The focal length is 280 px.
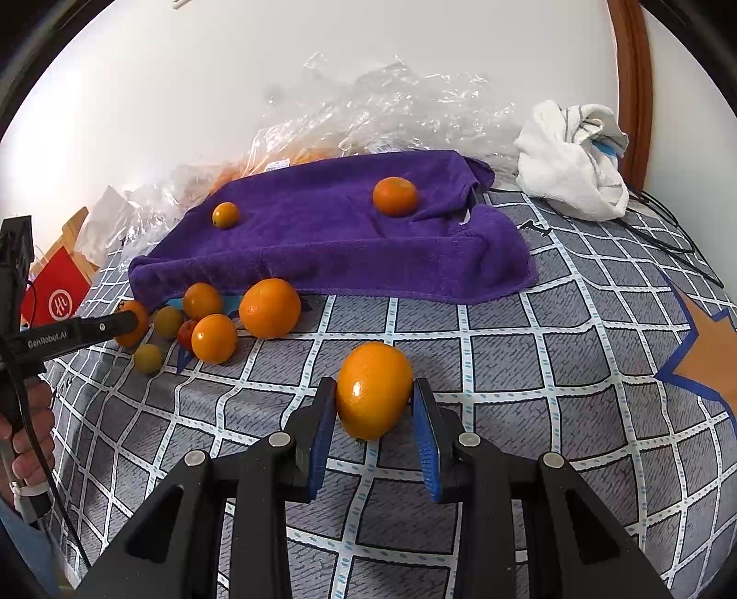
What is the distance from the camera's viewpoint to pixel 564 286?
0.509 feet

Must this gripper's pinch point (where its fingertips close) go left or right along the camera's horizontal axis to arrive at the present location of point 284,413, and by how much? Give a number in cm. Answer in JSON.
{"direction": "left", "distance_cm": 4.6}

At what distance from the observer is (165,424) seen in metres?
0.135

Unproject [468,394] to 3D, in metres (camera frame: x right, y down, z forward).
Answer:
(0.045, 0.038, 0.127)

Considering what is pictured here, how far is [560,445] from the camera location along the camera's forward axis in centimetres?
9.7

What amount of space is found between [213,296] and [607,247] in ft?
1.085

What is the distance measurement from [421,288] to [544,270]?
93mm

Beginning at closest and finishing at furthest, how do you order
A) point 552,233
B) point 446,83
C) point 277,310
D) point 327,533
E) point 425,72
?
1. point 327,533
2. point 277,310
3. point 552,233
4. point 446,83
5. point 425,72

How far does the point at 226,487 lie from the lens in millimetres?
62

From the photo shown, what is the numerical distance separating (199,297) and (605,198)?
0.362m

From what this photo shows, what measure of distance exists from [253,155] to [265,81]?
0.152 meters

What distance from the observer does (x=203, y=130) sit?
0.417 m

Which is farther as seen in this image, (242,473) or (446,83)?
(446,83)

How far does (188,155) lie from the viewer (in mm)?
458

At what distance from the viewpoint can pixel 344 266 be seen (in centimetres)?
17.8

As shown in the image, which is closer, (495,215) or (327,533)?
(327,533)

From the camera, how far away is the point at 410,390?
0.369ft

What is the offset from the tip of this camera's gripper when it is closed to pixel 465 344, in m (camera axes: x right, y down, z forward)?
(0.048, -0.020, 0.017)

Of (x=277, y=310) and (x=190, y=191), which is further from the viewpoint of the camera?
(x=190, y=191)

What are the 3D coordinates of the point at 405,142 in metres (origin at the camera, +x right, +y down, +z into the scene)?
(0.043, -0.229, 0.328)

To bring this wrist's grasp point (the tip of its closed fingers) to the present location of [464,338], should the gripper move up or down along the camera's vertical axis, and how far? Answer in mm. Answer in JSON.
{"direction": "up", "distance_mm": 23}

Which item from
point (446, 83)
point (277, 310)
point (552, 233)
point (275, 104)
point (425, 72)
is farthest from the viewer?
point (275, 104)

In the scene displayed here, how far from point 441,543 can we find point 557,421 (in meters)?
0.075

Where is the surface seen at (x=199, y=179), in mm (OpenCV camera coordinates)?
(-304, -235, 386)

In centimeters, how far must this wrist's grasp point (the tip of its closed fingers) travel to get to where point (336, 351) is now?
4.0

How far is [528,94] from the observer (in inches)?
12.51

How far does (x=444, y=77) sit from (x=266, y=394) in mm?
446
